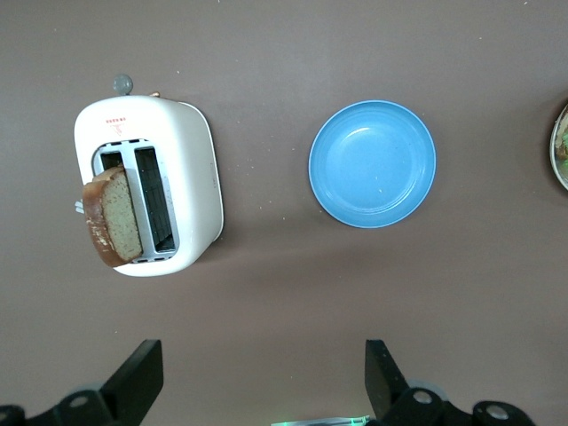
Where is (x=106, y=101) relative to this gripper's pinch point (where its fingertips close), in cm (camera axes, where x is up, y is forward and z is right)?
(19.6, 23.1, -19.8)

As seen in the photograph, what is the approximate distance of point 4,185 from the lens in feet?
1.906

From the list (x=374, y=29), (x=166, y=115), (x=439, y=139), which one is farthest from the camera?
(x=439, y=139)

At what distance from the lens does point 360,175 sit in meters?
0.558

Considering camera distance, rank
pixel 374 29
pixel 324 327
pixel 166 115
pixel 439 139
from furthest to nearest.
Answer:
pixel 324 327 → pixel 439 139 → pixel 374 29 → pixel 166 115

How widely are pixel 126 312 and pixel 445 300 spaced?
1.900ft

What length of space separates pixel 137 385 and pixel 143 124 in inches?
13.26

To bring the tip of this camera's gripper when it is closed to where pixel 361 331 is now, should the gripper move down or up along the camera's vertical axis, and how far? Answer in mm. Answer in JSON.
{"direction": "down", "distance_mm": 148}

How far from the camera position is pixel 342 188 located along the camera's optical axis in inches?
22.15

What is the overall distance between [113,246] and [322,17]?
0.434m

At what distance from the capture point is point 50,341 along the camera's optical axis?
0.647 meters

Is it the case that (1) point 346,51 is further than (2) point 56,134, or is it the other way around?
(2) point 56,134

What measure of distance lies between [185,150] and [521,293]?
0.609 meters

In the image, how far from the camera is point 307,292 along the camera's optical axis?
2.010 feet

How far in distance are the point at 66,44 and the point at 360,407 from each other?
2.668 ft

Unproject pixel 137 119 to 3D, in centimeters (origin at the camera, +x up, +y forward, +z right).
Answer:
(11.2, 39.3, -17.2)

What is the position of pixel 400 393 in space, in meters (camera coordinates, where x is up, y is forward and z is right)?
(-0.058, 0.111, 0.037)

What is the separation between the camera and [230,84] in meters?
0.537

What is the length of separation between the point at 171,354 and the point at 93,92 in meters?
0.479

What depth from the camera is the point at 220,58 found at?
20.81 inches

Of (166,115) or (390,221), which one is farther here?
(390,221)

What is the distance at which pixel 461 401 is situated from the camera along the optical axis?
0.655 metres

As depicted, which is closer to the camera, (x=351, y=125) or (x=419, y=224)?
(x=351, y=125)

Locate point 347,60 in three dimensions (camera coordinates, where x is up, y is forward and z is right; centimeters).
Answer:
(24.0, 52.6, 9.3)

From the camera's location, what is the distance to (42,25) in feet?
1.718

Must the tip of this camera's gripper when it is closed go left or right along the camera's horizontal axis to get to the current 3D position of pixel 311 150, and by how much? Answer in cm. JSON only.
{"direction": "right", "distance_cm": 4.9}

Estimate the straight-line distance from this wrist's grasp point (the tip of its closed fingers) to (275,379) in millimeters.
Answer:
549
